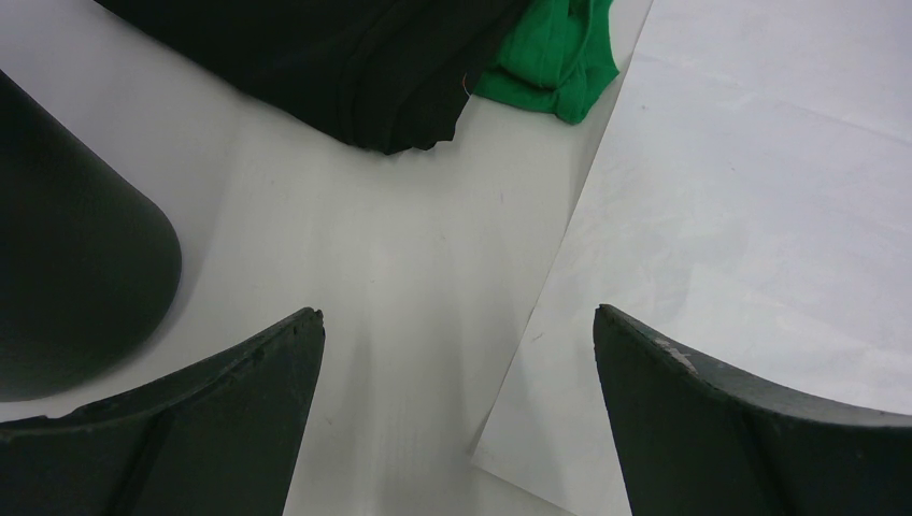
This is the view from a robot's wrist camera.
Is the creased white paper sheet located at (739,237) on the left or right of the gripper as seen in the photo?
right
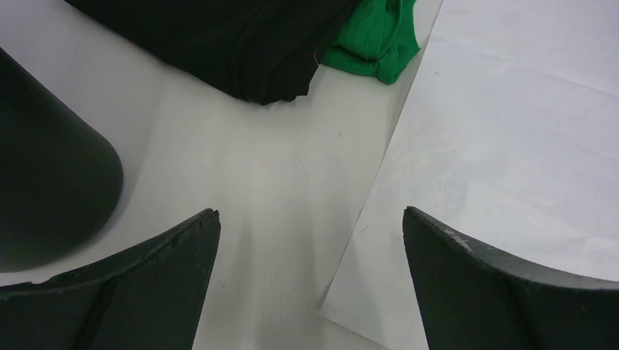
Is the creased white paper sheet located at (501,160) on the left or right of the gripper as seen in the photo?
right
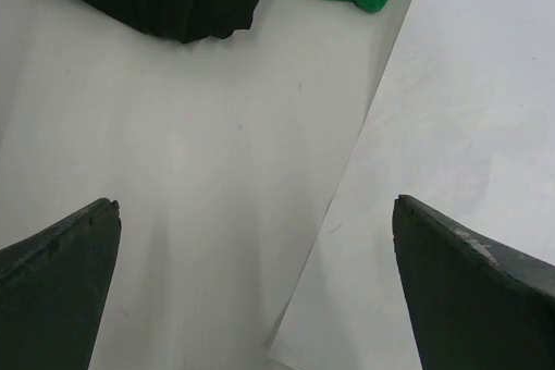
Is the creased white paper sheet located at (540,126) on the left or right of the gripper as seen in the photo?
right
